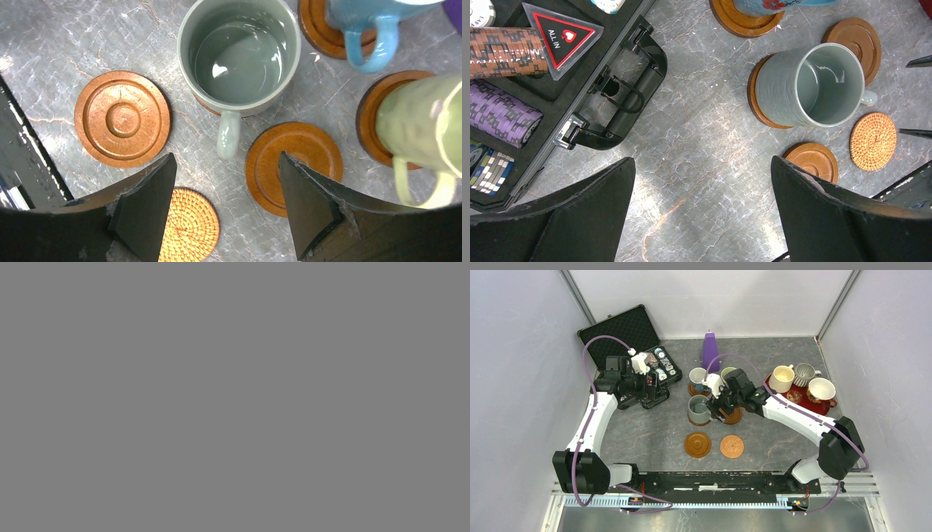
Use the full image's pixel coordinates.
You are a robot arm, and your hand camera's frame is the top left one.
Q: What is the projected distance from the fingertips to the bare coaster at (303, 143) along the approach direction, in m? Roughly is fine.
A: Roughly 0.07 metres ahead of the tips.
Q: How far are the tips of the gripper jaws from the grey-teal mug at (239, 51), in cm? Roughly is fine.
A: Distance is 15 centimetres.
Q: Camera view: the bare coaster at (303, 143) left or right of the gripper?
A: From what I can see, right.
